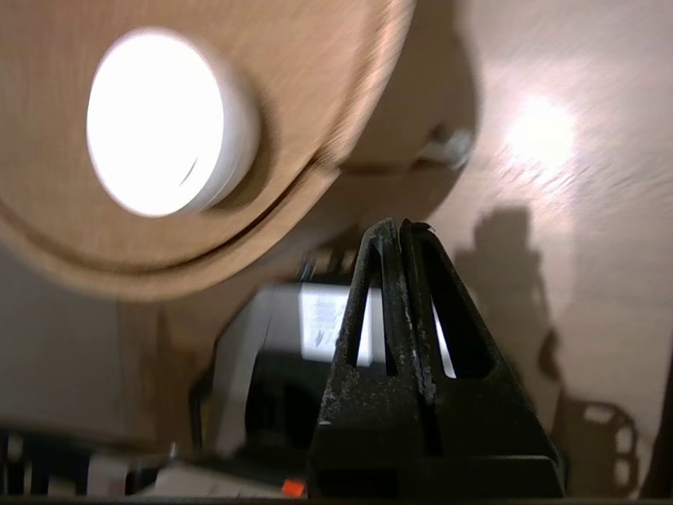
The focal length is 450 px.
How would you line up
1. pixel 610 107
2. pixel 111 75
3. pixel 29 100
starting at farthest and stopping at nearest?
pixel 610 107 → pixel 29 100 → pixel 111 75

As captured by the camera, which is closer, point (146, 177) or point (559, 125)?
point (146, 177)

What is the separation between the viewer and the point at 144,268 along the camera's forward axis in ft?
0.989

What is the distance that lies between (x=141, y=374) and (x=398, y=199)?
0.738 meters

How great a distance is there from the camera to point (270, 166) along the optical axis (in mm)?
250

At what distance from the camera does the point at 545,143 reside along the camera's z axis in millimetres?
710

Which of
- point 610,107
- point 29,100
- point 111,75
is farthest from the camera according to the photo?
point 610,107

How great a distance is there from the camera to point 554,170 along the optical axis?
0.712 metres

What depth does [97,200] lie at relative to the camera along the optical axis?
0.313 meters

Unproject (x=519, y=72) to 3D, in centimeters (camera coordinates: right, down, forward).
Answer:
(29.1, -28.7, 70.9)

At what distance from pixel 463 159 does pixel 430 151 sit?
0.060m

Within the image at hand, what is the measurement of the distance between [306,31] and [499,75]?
588 mm

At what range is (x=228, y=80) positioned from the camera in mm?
220

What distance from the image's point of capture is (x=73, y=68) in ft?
0.995

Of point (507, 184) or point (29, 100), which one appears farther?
point (507, 184)

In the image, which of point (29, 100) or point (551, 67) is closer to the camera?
point (29, 100)

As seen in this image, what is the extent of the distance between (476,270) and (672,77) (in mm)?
403

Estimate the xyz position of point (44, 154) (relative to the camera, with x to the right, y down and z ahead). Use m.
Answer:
(-0.207, -0.069, 0.324)

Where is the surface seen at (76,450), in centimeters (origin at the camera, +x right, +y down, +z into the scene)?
(-28.6, 21.8, 50.0)

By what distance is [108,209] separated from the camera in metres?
0.310

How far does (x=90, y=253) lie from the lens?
32.0 cm

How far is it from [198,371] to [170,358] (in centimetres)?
8.3

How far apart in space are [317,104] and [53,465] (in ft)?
1.710
